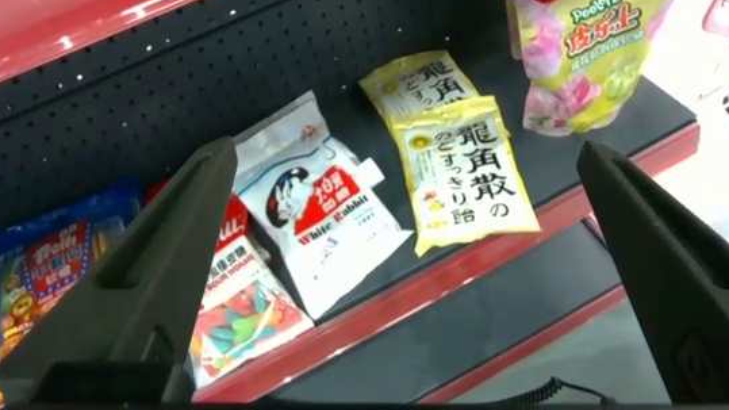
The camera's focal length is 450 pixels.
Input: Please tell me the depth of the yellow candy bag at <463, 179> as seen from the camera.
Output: Looks like 50 centimeters.
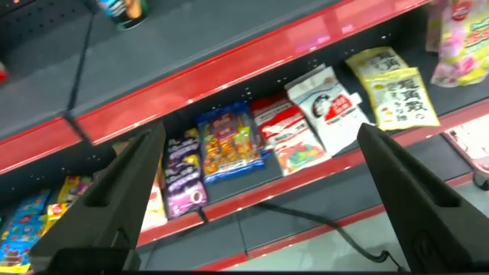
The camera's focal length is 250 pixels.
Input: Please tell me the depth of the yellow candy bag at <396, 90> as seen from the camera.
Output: Looks like 66 centimeters.
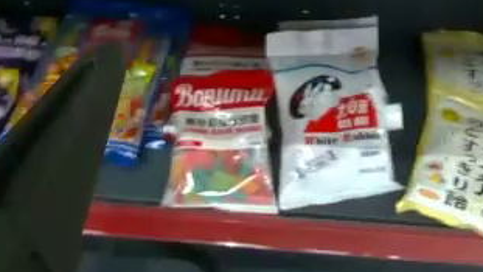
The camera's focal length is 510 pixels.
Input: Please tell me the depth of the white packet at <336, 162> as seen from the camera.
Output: Looks like 58 centimeters.
